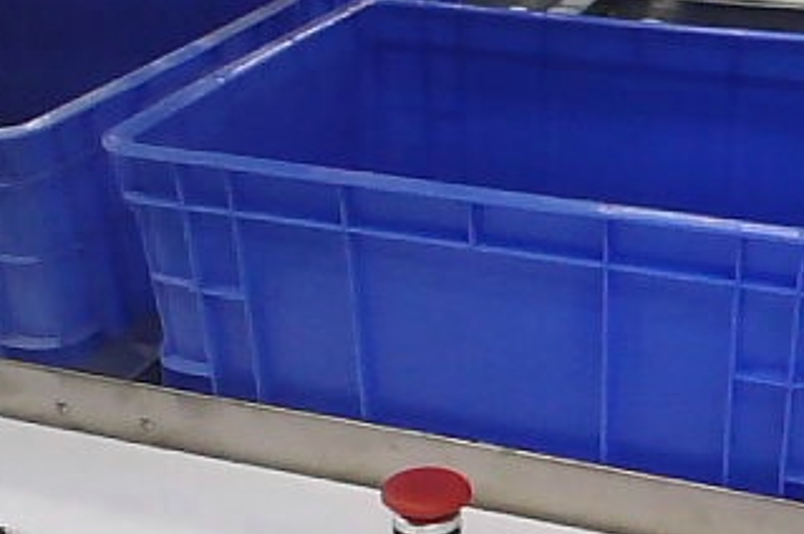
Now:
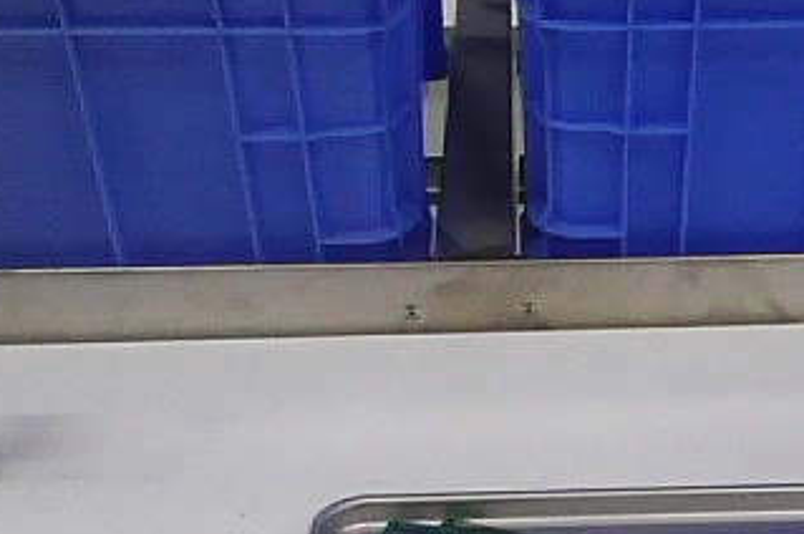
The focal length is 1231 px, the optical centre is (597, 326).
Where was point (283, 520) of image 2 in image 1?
out of view
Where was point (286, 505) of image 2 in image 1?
out of view
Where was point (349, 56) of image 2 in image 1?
out of view
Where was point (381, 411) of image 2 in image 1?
out of view
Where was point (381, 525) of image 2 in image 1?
out of view
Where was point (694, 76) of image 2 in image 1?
out of view
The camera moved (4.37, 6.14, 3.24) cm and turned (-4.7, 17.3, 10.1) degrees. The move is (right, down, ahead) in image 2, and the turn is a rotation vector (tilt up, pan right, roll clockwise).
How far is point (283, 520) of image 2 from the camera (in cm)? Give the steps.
Same point in image 1: out of view, so can't triangulate
Depth ≈ 45.8 cm
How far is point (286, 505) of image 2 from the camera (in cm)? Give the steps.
Same point in image 1: out of view, so can't triangulate
Depth ≈ 46.6 cm
